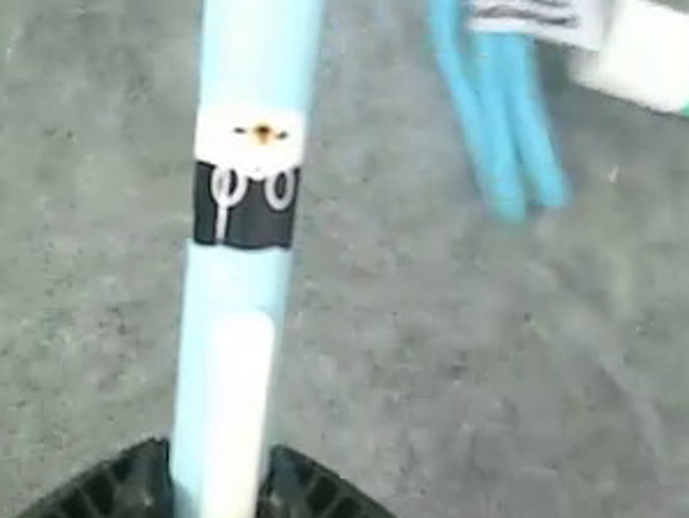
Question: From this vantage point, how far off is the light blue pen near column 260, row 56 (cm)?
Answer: 10.1 centimetres or so.

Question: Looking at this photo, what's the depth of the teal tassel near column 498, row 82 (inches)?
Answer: Its depth is about 8.9 inches.

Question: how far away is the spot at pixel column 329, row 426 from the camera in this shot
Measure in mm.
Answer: It's 236 millimetres away.

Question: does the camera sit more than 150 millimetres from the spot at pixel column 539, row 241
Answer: Yes

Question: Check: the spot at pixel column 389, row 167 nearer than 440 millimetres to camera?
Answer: Yes

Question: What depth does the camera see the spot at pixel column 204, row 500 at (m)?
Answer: 0.122 metres, roughly.

